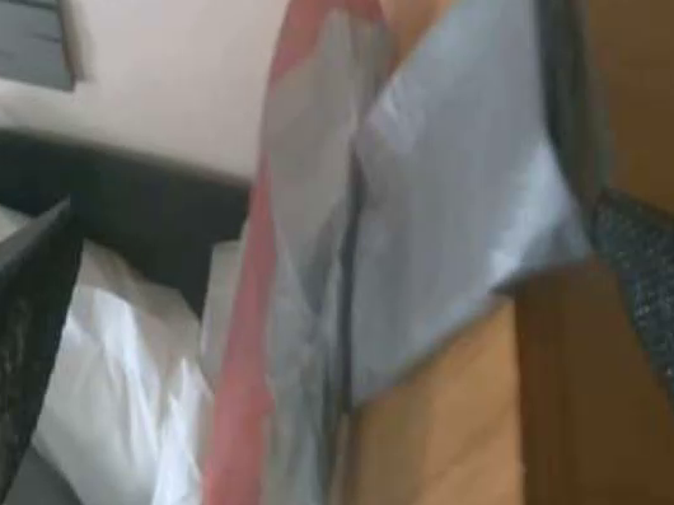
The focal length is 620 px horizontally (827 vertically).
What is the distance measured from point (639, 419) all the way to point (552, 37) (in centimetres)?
6.5

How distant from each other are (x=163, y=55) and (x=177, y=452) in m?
0.272

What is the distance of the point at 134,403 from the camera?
24.21 inches

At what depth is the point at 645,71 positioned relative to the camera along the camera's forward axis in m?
0.175

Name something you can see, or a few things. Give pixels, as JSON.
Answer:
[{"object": "bag", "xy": [298, 252]}]

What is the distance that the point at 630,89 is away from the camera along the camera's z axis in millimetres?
172

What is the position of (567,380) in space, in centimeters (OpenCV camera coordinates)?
(5.0, 2.1, 14.0)

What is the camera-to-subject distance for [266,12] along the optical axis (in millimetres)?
496

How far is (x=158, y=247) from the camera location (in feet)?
2.192

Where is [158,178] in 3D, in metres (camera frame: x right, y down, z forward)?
(-0.196, -0.060, 0.658)

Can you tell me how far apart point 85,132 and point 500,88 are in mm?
580

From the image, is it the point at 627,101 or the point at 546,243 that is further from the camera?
the point at 627,101

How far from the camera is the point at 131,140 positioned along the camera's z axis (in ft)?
2.088

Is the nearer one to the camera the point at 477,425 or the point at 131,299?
the point at 477,425

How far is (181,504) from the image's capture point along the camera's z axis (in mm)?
552

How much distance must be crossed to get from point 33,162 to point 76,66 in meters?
0.129

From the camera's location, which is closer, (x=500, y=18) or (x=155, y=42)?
(x=500, y=18)

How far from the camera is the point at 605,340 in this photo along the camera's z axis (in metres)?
0.145
